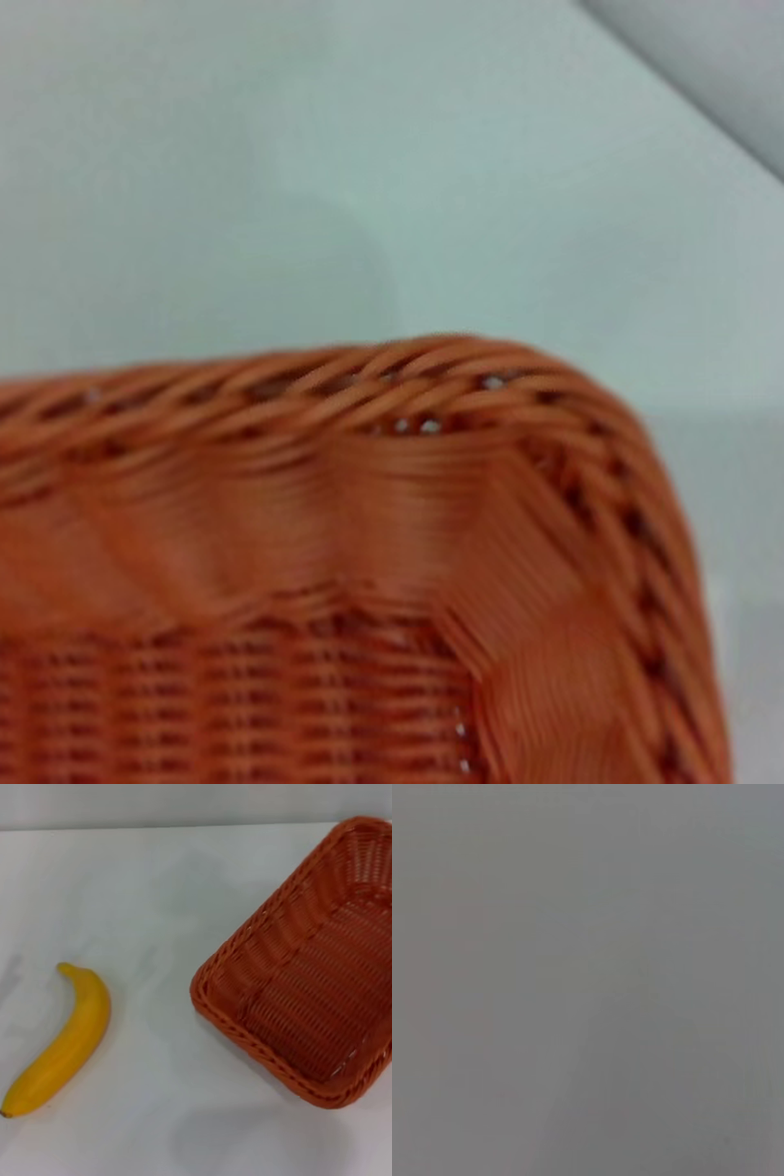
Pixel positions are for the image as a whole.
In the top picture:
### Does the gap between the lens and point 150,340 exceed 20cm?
yes

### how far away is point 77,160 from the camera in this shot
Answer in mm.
about 319mm

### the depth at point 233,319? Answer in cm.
about 31.1cm

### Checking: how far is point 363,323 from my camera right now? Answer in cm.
about 31.6cm

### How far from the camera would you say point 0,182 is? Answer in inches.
about 12.4in

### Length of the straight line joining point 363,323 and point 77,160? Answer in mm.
about 106mm

